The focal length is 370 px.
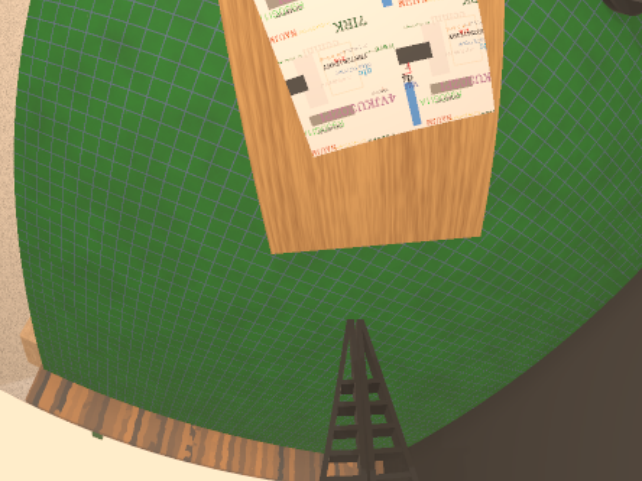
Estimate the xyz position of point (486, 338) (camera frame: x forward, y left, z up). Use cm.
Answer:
(61.0, -30.2, -17.8)

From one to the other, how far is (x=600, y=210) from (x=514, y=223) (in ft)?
0.511

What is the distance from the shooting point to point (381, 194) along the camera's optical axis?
42.9cm

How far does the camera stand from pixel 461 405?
774mm

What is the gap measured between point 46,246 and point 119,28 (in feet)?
1.201

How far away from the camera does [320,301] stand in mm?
540

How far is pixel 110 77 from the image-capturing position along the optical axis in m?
0.331

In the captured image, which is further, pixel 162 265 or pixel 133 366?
pixel 133 366

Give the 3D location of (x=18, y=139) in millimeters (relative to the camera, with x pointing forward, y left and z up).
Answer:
(363, 403, 137)

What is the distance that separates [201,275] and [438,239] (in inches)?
13.07

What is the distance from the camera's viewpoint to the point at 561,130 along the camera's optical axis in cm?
36.9

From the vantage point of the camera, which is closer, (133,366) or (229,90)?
(229,90)

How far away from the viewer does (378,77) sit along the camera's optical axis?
1.127 ft

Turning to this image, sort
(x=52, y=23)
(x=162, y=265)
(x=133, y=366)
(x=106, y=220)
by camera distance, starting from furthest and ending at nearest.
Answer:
(x=133, y=366), (x=162, y=265), (x=106, y=220), (x=52, y=23)

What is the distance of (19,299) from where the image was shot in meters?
1.873

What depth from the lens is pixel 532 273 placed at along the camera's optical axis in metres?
0.512

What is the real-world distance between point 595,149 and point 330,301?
17.07 inches

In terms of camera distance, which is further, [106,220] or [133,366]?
[133,366]

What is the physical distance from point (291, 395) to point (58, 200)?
56.7cm

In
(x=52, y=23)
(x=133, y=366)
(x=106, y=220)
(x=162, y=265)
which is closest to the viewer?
(x=52, y=23)

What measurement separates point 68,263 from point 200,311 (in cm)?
23.4

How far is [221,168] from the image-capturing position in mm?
406

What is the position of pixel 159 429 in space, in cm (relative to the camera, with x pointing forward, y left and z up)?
(78.2, 40.6, -47.5)
